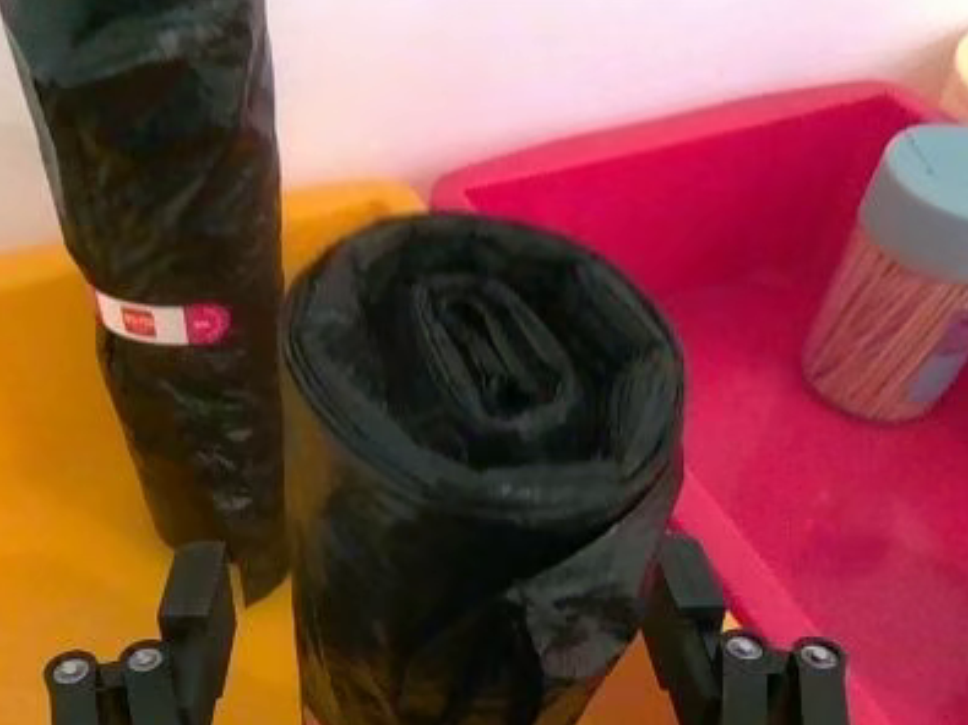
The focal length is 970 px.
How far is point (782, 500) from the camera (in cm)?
30.5
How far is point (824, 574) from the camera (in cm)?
28.7
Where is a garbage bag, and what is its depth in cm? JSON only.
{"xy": [471, 483], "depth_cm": 9.4}
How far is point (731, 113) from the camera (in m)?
0.332
